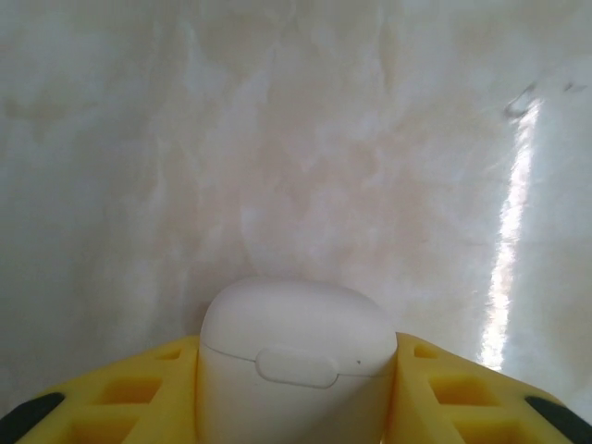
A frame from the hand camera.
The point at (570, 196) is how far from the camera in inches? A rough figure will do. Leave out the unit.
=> 5
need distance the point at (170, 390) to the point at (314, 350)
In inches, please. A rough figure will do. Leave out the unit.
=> 1
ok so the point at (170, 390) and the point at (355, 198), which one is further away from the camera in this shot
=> point at (355, 198)
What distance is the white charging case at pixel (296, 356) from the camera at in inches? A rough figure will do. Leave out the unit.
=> 3
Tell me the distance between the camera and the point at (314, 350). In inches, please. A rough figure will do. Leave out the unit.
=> 3
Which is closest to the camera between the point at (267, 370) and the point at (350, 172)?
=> point at (267, 370)
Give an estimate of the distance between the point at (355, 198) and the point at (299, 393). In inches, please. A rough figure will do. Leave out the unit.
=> 3
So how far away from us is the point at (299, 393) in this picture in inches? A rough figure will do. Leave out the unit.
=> 3
